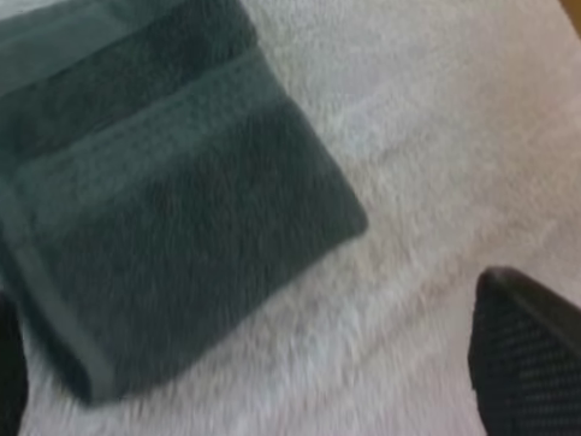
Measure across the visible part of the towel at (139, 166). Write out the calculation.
Real span ≈ 14.4 cm
Edge pixels: (48, 7), (232, 329)
Span in the image = √((232 − 48)² + (329 − 7)²) = 371 px
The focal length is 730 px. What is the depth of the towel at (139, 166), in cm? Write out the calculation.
Distance from the camera = focal length × real span / span in the image = 730 × 14.4 / 371 = 28.3 cm
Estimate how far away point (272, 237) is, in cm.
31.0
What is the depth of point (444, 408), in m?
0.33
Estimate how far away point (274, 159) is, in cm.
32.6
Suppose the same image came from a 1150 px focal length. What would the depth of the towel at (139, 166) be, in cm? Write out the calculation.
Distance from the camera = focal length × real span / span in the image = 1150 × 14.4 / 371 = 44.6 cm
